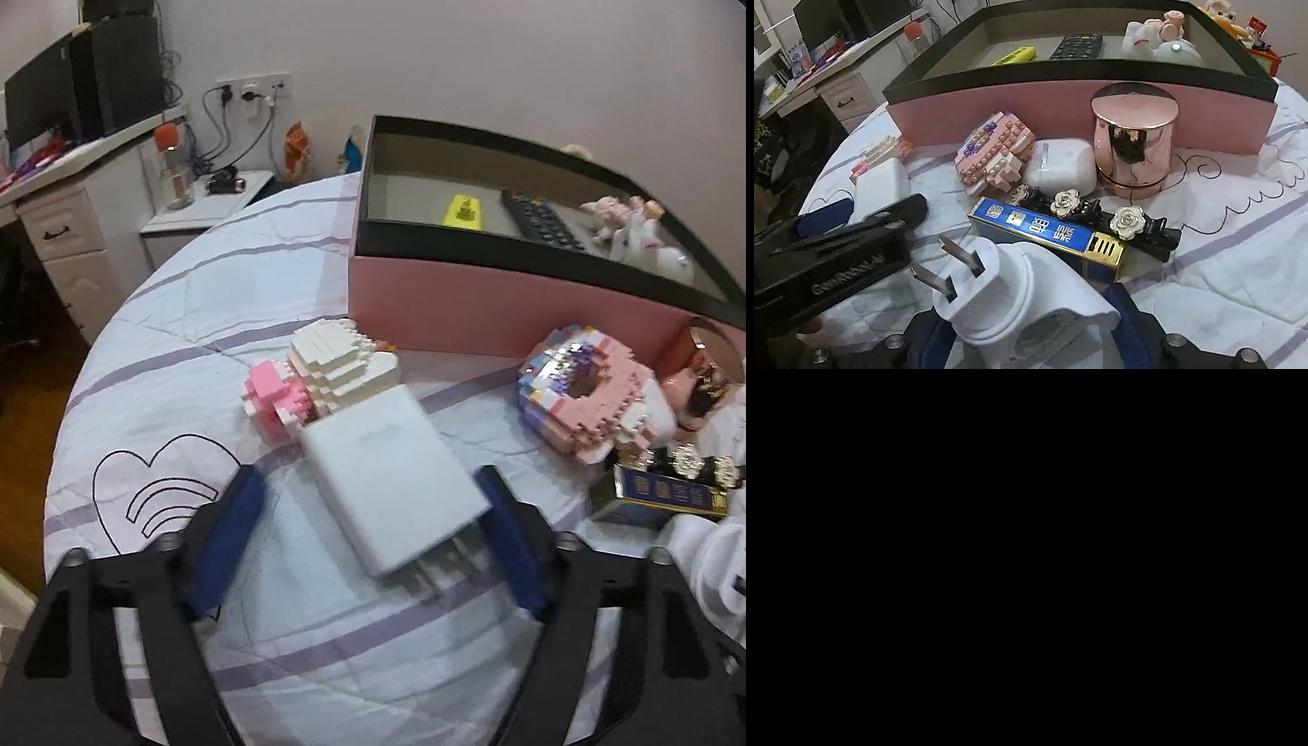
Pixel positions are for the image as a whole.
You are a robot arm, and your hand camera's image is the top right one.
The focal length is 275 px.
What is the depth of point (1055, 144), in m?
0.159
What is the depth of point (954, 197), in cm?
17.1
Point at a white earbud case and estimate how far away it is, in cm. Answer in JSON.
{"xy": [1062, 170], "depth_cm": 14.6}
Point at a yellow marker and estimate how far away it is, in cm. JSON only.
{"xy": [1016, 55], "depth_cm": 24.5}
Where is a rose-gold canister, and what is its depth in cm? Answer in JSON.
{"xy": [1133, 137], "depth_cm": 11.7}
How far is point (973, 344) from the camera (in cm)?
8.2
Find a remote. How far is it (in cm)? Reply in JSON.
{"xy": [1076, 46], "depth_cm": 23.5}
